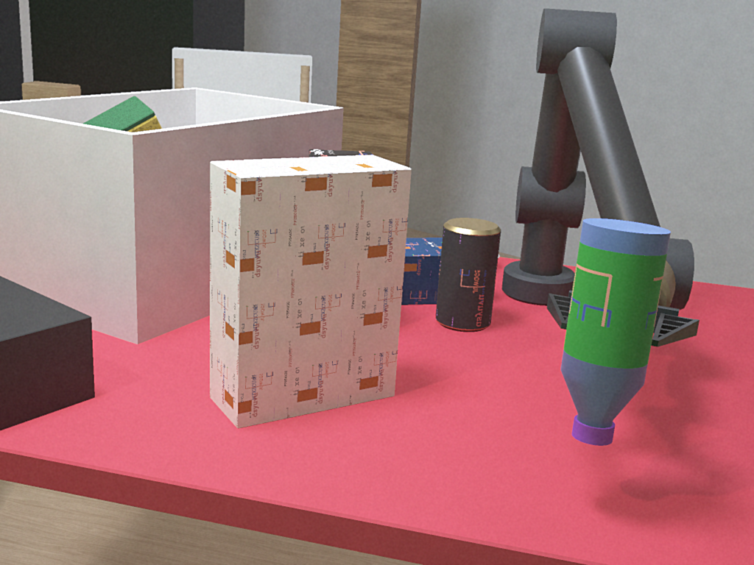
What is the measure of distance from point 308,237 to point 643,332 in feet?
0.926

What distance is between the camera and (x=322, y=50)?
4270 mm

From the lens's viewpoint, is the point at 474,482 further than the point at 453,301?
No

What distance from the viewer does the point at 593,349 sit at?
0.606 metres

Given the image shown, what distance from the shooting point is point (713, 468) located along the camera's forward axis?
731 mm

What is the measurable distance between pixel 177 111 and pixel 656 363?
2.433 feet

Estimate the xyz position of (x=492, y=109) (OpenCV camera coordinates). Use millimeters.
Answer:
(494, -741, 3707)

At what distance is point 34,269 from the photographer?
3.168 feet

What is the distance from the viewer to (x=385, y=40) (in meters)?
2.457

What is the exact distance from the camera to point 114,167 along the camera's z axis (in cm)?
86.3

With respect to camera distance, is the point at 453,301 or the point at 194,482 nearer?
the point at 194,482

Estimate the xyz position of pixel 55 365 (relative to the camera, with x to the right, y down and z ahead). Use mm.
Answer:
(-276, 72, 743)

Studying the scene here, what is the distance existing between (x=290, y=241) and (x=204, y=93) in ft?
2.033

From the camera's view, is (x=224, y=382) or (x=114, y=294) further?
(x=114, y=294)

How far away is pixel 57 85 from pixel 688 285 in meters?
1.943

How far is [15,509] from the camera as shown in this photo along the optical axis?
1746 mm

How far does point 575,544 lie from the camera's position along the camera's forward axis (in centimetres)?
61.5
